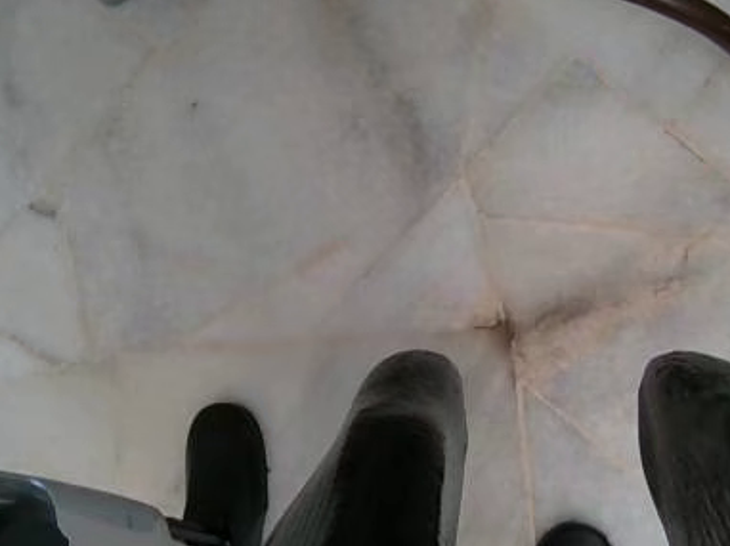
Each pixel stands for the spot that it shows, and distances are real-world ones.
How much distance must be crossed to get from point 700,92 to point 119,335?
57.6 cm

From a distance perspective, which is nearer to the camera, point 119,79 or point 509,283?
point 509,283

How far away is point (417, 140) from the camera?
711 mm

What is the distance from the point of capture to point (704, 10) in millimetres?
571

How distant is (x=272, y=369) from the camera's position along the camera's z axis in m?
0.708

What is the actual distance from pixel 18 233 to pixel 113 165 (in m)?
0.120

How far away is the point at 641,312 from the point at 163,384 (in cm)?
43.9

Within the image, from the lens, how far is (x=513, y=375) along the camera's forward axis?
0.648m

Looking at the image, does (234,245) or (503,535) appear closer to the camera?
(503,535)

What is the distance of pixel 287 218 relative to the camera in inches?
28.77

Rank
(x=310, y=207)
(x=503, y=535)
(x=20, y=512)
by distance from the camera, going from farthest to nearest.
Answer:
(x=310, y=207) > (x=503, y=535) > (x=20, y=512)

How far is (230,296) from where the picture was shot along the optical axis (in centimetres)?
73.2

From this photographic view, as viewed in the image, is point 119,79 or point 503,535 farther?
point 119,79

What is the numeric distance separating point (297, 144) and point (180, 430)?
11.33 inches

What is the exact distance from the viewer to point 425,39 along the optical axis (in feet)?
2.385

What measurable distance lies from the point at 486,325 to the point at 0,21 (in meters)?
0.607

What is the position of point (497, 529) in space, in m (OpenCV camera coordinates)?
(0.112, 0.217, 0.626)

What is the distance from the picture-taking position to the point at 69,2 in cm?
84.1

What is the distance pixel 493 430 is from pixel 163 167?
406 millimetres

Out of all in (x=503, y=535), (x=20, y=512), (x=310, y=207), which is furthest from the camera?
(x=310, y=207)

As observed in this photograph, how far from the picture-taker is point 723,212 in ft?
2.062

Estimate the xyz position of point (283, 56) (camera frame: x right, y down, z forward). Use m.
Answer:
(-0.075, -0.205, 0.762)

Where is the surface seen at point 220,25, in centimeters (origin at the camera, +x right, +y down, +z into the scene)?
(-13.9, -24.0, 78.6)
